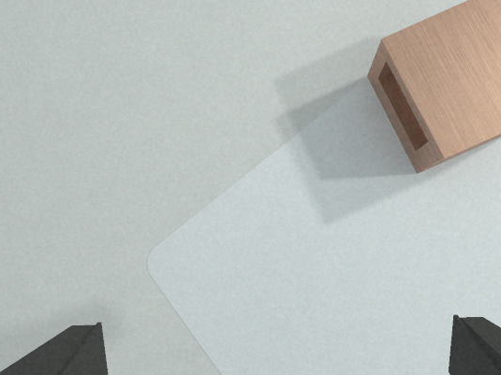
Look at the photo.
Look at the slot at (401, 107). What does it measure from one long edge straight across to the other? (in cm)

2 centimetres

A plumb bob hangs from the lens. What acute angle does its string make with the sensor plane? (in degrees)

79°

